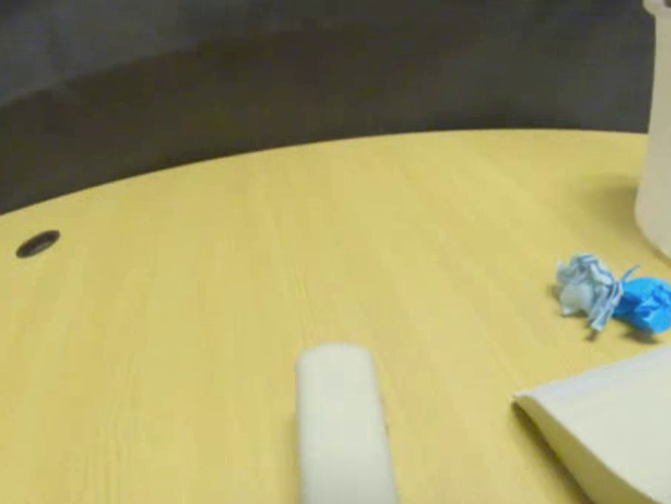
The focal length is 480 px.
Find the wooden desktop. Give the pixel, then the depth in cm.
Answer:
[137,368], 27.8 cm

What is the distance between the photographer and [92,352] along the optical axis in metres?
0.293

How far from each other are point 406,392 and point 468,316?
0.083 meters

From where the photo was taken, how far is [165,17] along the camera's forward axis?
477mm

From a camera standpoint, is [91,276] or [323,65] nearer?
[91,276]

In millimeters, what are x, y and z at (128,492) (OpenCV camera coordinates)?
(-109, 134, 196)

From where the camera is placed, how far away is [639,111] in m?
0.667

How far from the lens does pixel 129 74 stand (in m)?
0.507

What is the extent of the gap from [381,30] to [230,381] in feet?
1.713

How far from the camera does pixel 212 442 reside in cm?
22.5

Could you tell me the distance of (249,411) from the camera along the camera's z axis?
0.800ft

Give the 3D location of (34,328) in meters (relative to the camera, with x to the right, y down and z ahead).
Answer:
(-0.242, 0.057, 0.322)

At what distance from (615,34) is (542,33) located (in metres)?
0.141

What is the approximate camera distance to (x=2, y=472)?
20.3cm

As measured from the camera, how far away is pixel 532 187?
48.0 cm

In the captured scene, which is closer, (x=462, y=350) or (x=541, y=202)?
(x=462, y=350)

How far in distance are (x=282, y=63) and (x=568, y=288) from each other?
1.471 feet

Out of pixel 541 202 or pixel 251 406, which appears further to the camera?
pixel 541 202

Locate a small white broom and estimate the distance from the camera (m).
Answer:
(353, 500), 0.141 m
